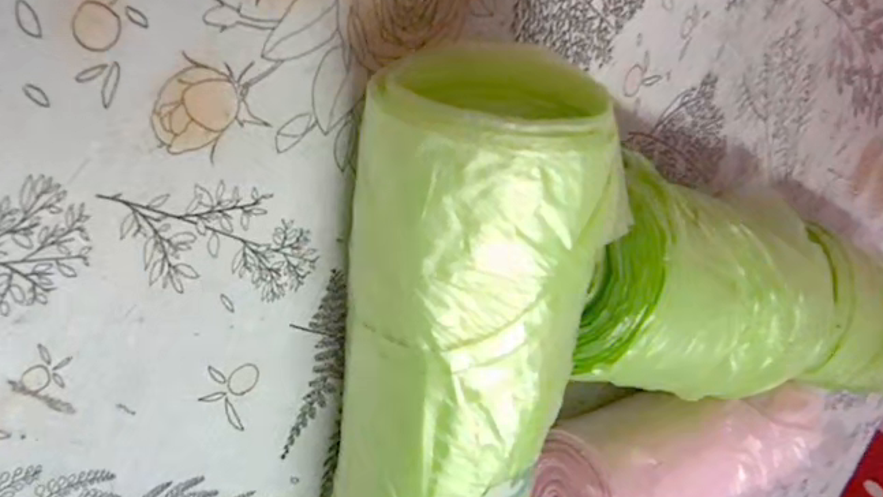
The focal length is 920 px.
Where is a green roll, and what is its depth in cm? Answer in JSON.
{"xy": [490, 145], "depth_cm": 17.3}
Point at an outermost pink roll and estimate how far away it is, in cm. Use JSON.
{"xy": [654, 464], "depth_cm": 30.2}
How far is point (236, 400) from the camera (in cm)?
21.3
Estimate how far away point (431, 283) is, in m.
0.19
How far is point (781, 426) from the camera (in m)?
0.35
